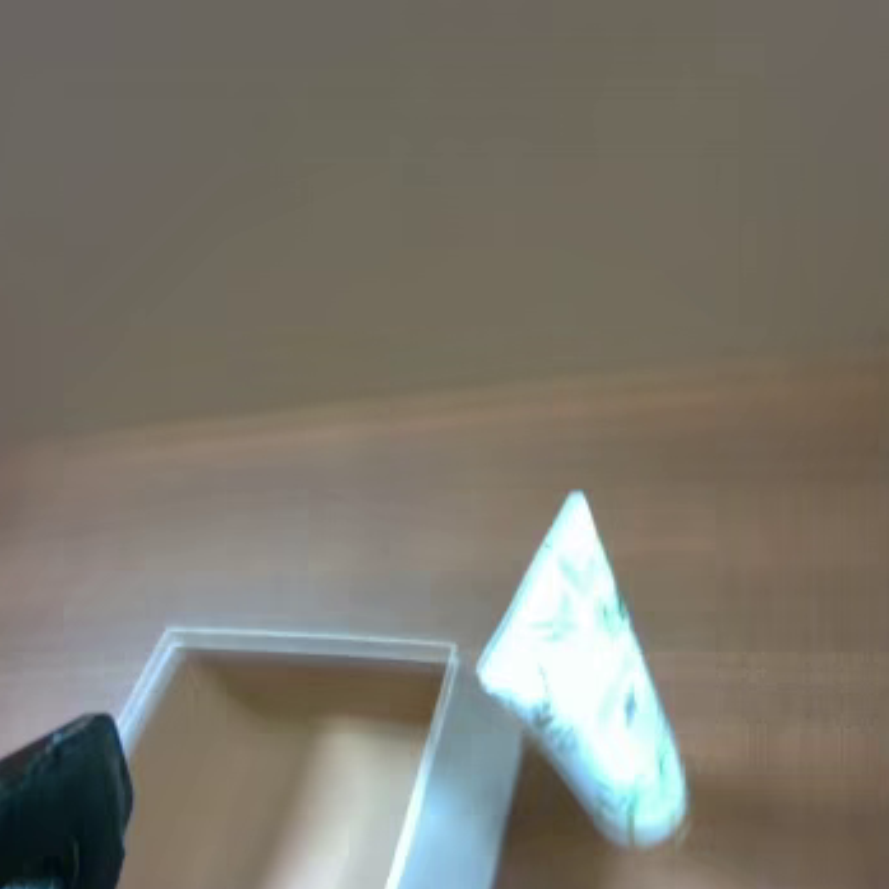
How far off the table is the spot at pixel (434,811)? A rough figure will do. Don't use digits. eight centimetres
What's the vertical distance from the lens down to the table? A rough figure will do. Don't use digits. forty-four centimetres
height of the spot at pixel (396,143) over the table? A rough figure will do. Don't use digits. twenty-three centimetres
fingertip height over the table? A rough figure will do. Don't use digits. thirty-five centimetres
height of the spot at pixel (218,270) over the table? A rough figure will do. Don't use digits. sixteen centimetres
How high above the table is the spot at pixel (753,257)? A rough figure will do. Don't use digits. ten centimetres
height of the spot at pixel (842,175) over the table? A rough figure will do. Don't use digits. fifteen centimetres
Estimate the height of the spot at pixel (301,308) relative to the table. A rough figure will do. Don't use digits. twelve centimetres
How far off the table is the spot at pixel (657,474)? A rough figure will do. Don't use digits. zero centimetres
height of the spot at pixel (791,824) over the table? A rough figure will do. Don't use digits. zero centimetres
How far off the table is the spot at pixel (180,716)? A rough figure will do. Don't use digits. eight centimetres
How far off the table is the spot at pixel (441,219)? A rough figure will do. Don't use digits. seventeen centimetres
